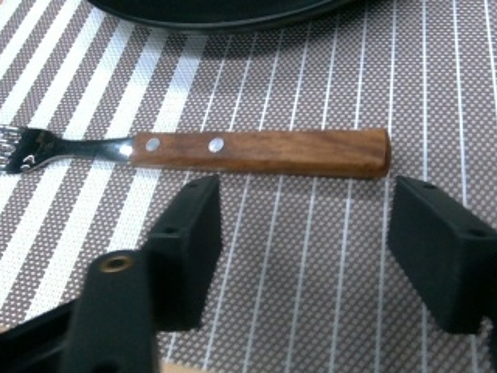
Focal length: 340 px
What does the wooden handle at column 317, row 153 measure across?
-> 1.4 centimeters
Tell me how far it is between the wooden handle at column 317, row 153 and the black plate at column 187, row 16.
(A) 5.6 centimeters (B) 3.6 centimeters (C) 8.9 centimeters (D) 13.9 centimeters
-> (C) 8.9 centimeters
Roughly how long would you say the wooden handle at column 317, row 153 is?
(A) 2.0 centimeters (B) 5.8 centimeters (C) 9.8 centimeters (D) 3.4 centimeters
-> (C) 9.8 centimeters
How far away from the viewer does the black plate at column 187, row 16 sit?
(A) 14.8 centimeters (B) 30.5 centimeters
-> (A) 14.8 centimeters
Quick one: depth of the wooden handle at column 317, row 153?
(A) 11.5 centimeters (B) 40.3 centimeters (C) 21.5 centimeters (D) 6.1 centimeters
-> (A) 11.5 centimeters
